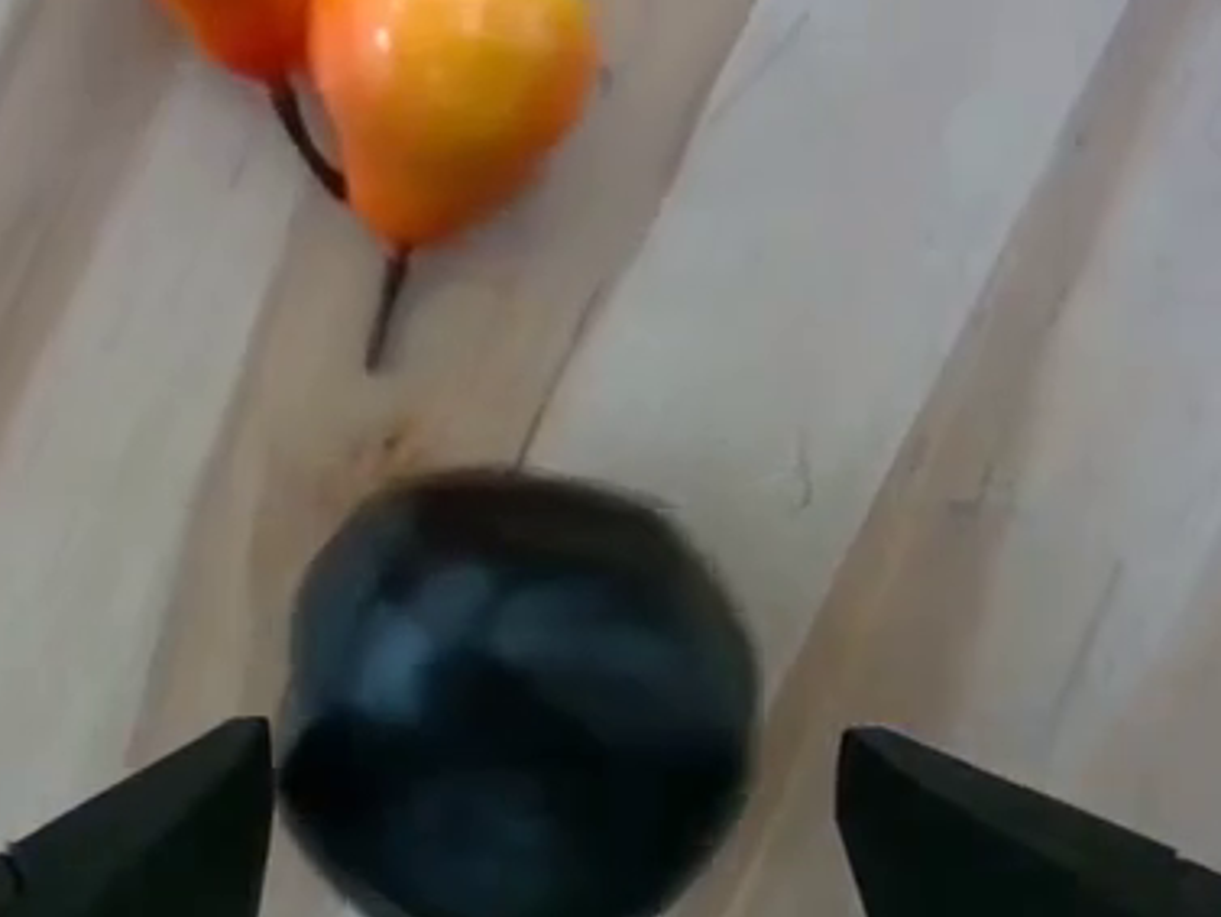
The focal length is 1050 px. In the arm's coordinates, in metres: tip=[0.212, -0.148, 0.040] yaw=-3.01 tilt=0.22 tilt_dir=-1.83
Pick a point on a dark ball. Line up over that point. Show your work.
Dark ball: at (519, 711)
Going straight down, the gripper lands at: (559, 766)
Error right in the picture ~ -0.007 m
Error up in the picture ~ 0.011 m
Picture right, in the arm's axes = (cos(yaw), sin(yaw)) = (cos(-3.01), sin(-3.01)) = (-0.991, -0.131)
Picture up, in the arm's axes = (-sin(yaw), cos(yaw)) = (0.131, -0.991)
Move = error right * picture right + error up * picture up = -0.007 * (-0.991, -0.131) + 0.011 * (0.131, -0.991) = (0.008, -0.010) m
Goal = tip + move = (0.212, -0.148) + (0.008, -0.010) = (0.220, -0.158) m
Distance to move = sqrt(0.008**2 + (-0.010)**2) = 0.013 m
Already lined up (within 0.02 m)? 0.013 < 0.02, so yes
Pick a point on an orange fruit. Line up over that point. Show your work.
Orange fruit: at (451, 95)
Going straight down, the gripper lands at: (559, 766)
Error right in the picture ~ -0.011 m
Error up in the picture ~ 0.068 m
Picture right, in the arm's axes = (cos(yaw), sin(yaw)) = (cos(-3.01), sin(-3.01)) = (-0.991, -0.131)
Picture up, in the arm's axes = (-sin(yaw), cos(yaw)) = (0.131, -0.991)
Move = error right * picture right + error up * picture up = -0.011 * (-0.991, -0.131) + 0.068 * (0.131, -0.991) = (0.020, -0.066) m
Goal = tip + move = (0.212, -0.148) + (0.020, -0.066) = (0.232, -0.214) m
Distance to move = sqrt(0.020**2 + (-0.066)**2) = 0.069 m
Already lined up (within 0.02 m)? 0.069 >= 0.02, so no
